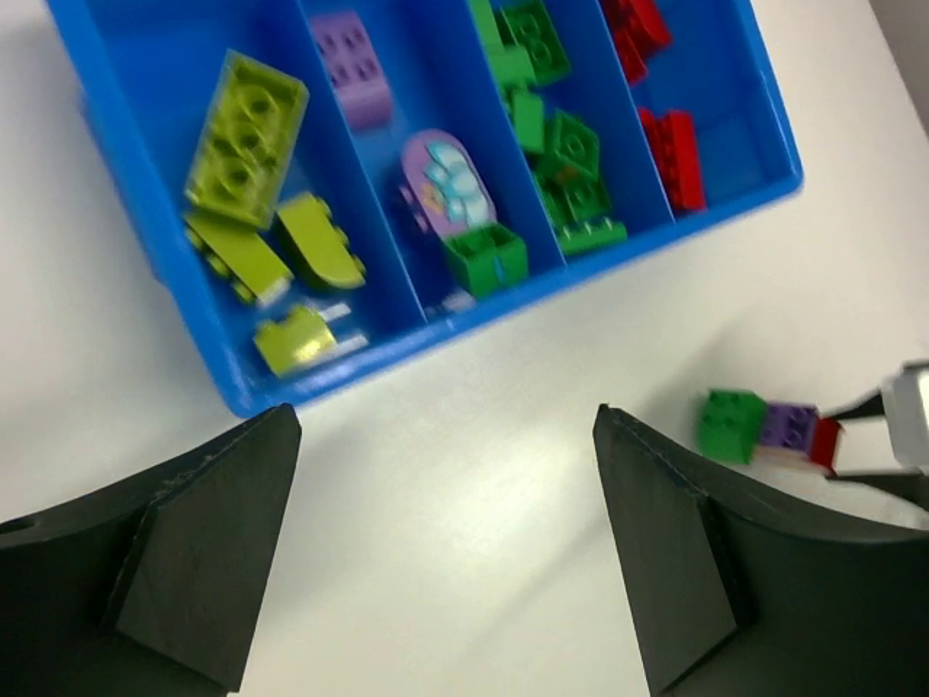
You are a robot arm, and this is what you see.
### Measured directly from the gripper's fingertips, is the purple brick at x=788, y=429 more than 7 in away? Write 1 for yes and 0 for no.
1

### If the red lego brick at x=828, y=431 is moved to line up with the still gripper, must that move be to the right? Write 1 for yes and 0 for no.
0

